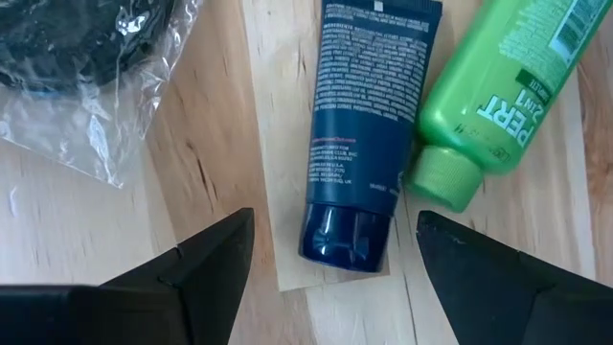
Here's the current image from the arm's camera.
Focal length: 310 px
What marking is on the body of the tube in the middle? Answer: It has lines of small, pale printed text.
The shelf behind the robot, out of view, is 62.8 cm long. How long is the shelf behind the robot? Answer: 62.8 cm
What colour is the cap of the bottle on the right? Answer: Light green
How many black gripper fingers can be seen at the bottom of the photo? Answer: Two
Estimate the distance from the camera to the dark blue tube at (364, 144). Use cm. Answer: 9.5 cm
